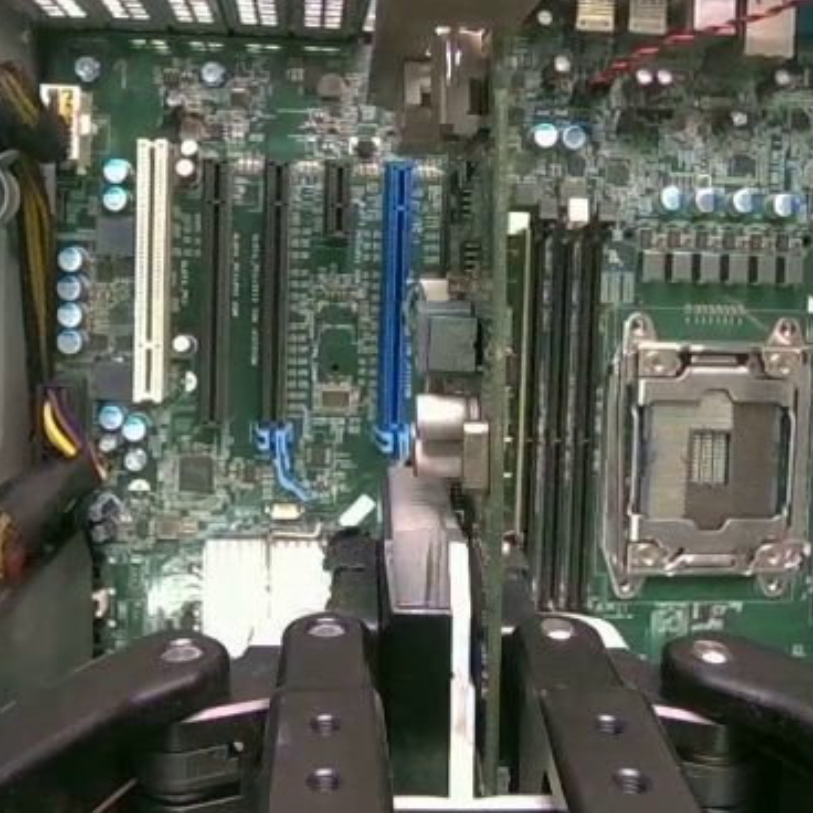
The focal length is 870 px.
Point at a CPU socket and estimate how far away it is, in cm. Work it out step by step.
Location: (708, 453)
Edges: (705, 574), (709, 342)
Size in the image = √((709 - 705)² + (574 - 342)²) = 232 px
Actual size ≈ 8.4 cm
Depth = focal length · actual size / size in the image = 870 · 8.4 / 232 = 31.5 cm
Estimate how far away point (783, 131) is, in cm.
31.1
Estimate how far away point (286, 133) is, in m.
0.297
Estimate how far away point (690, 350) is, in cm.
30.9
